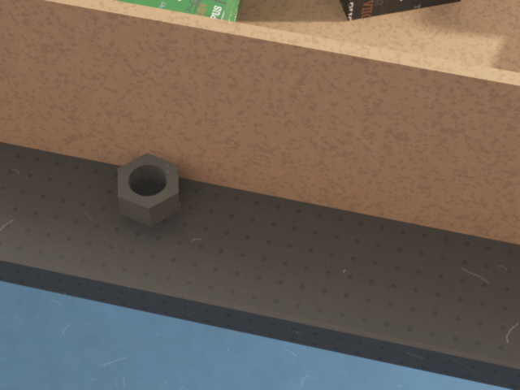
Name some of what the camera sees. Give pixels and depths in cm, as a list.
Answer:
- nut (145, 175): 55.6 cm

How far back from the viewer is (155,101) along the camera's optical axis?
516mm

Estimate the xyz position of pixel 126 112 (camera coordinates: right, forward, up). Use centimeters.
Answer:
(-6.9, 52.9, 4.3)

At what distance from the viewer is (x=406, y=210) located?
54.2 centimetres

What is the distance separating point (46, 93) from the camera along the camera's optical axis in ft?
1.744

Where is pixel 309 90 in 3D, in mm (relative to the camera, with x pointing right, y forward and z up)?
(24, 483, 50)

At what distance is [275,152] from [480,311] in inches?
5.23

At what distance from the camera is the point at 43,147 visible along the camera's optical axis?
1.877 ft

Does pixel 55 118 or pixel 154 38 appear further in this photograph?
pixel 55 118

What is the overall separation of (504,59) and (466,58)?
0.023 metres

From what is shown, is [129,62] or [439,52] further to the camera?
[439,52]

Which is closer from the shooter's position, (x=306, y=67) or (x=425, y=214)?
(x=306, y=67)

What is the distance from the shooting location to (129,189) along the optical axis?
0.539 meters

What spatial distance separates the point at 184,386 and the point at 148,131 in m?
0.814

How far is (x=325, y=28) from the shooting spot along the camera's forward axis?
630 mm

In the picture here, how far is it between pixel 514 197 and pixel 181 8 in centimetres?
19.9

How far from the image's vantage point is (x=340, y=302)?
521 millimetres

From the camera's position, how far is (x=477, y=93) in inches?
18.05
